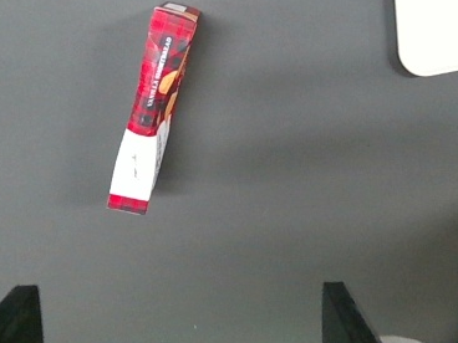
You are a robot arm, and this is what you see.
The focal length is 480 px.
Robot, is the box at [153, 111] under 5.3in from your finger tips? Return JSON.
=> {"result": false}
